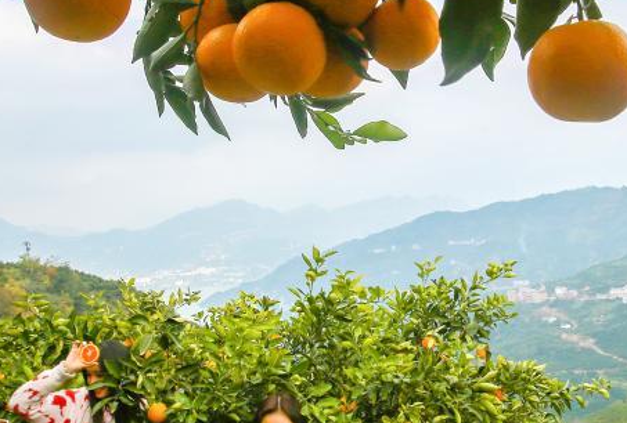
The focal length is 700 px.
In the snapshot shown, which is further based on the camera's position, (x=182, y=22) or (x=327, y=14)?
(x=182, y=22)

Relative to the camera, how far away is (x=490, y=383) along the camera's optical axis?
260cm

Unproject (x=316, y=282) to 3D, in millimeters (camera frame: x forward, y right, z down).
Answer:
(2902, 8, 301)

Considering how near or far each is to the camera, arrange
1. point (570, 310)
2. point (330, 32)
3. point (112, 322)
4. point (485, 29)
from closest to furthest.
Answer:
1. point (485, 29)
2. point (330, 32)
3. point (112, 322)
4. point (570, 310)

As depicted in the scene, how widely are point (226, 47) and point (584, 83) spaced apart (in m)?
0.26

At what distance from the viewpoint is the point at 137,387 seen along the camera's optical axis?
7.73 ft

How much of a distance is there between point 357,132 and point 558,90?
0.36 m

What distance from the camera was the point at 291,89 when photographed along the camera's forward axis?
0.50 metres

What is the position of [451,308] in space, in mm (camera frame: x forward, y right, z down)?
(3537, 690, 498)

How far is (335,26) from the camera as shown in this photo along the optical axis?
52 centimetres

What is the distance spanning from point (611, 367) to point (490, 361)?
2454 inches

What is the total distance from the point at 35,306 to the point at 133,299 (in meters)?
0.64

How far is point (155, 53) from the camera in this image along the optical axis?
629mm

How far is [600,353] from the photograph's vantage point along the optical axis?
62.8 meters

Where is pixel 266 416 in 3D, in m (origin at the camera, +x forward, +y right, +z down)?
(1.98, -0.14, 0.60)

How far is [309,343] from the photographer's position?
9.10ft

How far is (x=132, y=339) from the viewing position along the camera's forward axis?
2.75 metres

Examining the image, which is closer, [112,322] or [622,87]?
[622,87]

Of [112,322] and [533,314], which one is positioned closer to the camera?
[112,322]

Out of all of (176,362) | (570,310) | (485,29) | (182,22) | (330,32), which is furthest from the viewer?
(570,310)

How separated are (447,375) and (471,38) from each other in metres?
2.24

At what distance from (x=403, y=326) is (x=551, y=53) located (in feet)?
9.97

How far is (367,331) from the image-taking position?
288cm
